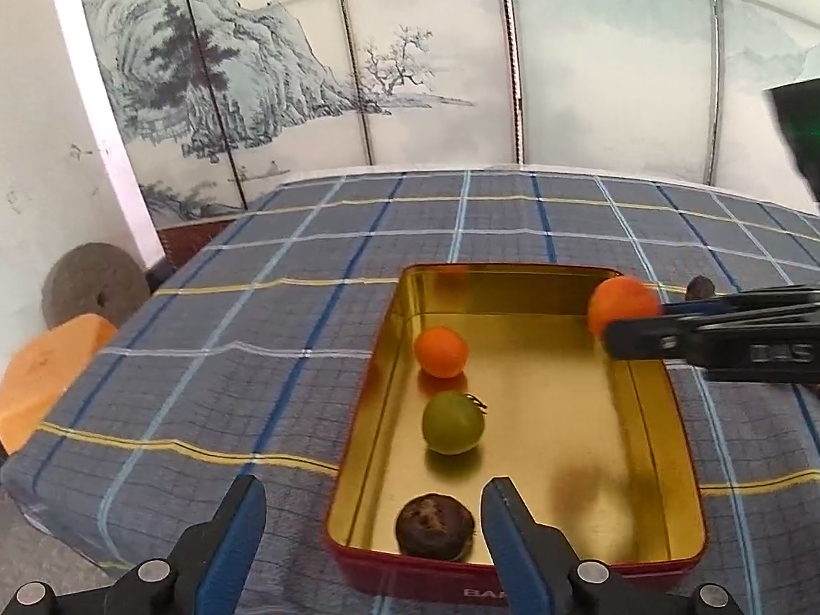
1. Splitting the image down the middle and listing items per half, on which half's list, right or left, does the red tin tray near x=683, y=457 appear?
right
2. If the arm drove the camera straight at either of the painted screen or the dark brown fruit near x=436, y=527 at the same speed, which would leave less time to stop before impact?
the dark brown fruit
3. Taking image rows numbered from the top, is the row of the painted screen minus the row of the green fruit near x=452, y=423 positive or negative?
negative
4. If an ultrasonic sensor beside the lens pinged both, which echo would return last: the painted screen or the dark brown fruit near x=436, y=527?
the painted screen
